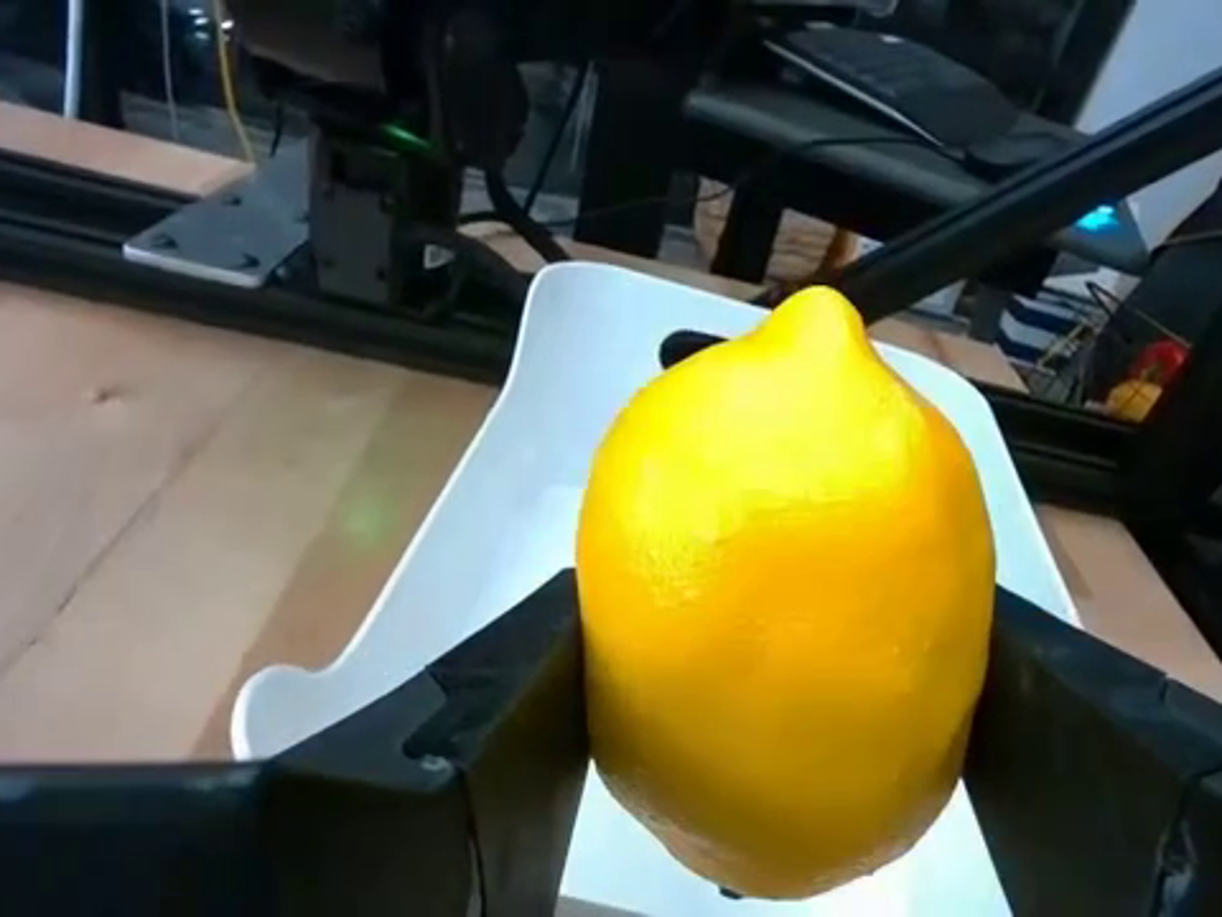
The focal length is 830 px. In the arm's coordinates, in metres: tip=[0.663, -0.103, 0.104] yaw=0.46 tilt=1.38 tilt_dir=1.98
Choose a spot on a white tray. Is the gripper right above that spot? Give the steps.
White tray: at (301, 701)
Where the gripper would land: (773, 611)
Gap right in the picture ≈ -0.060 m
Gap up in the picture ≈ 0.000 m
Picture right, in the arm's axes = (cos(yaw), sin(yaw)) = (cos(0.46), sin(0.46)) = (0.896, 0.444)
Picture up, in the arm's axes = (-sin(yaw), cos(yaw)) = (-0.444, 0.896)
Move = gap right × picture right + gap up × picture up = -0.060 × (0.896, 0.444) + 0.000 × (-0.444, 0.896) = (-0.054, -0.027) m
Goal = tip + move = (0.663, -0.103) + (-0.054, -0.027) = (0.609, -0.130) m
Length of the move = √((-0.054)² + (-0.027)²) = 0.060 m
Lined up (within 0.02 m)? 0.060 ≥ 0.02, so no
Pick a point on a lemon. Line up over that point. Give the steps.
Lemon: at (787, 556)
Where the gripper would land: (773, 611)
Gap right in the picture ≈ -0.007 m
Gap up in the picture ≈ -0.020 m (measured in the arm's xy plane; from this camera angle, the point appears above the landing spot)
Picture right, in the arm's axes = (cos(yaw), sin(yaw)) = (cos(0.46), sin(0.46)) = (0.896, 0.444)
Picture up, in the arm's axes = (-sin(yaw), cos(yaw)) = (-0.444, 0.896)
Move = gap right × picture right + gap up × picture up = -0.007 × (0.896, 0.444) + (-0.020) × (-0.444, 0.896) = (0.003, -0.021) m
Goal = tip + move = (0.663, -0.103) + (0.003, -0.021) = (0.666, -0.124) m
Length of the move = √(0.003² + (-0.021)²) = 0.021 m
Lined up to begin with (within 0.02 m)? 0.021 ≥ 0.02, so no
